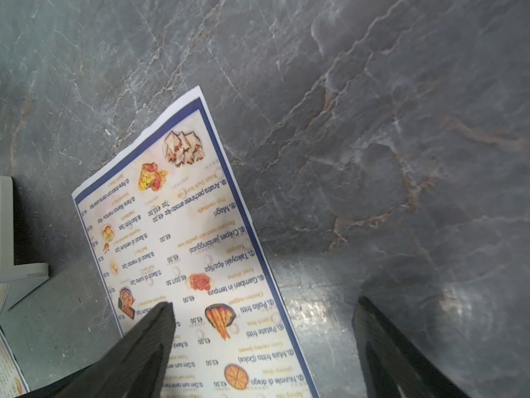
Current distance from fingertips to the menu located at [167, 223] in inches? About 3.2 inches.
